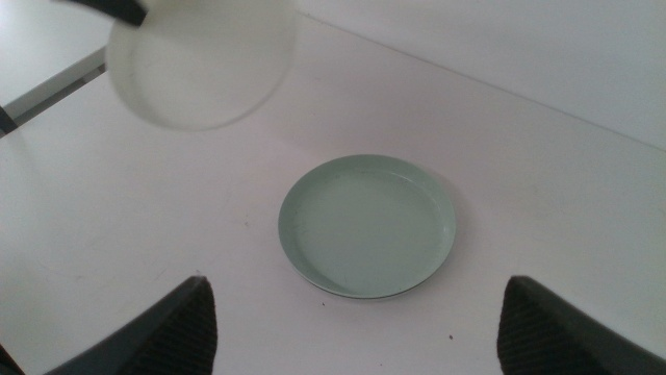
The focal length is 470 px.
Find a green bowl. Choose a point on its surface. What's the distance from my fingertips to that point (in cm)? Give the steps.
Where the fingertips would meet: pixel (359, 312), depth ≈ 11.9 cm
Green bowl: pixel (366, 226), depth ≈ 51.5 cm
Ahead = object depth − fingertip depth = 51.5 − 11.9 = 39.6 cm
Right of the fingertips ≈ 3.0 cm
Down from the fingertips ≈ 1.2 cm
Distance = √(ahead² + right² + down²) = √(39.6² + 3.0² + 1.2²) = 39.7 cm
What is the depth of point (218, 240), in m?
0.519
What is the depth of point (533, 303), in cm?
10.1
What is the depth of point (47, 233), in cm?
54.3
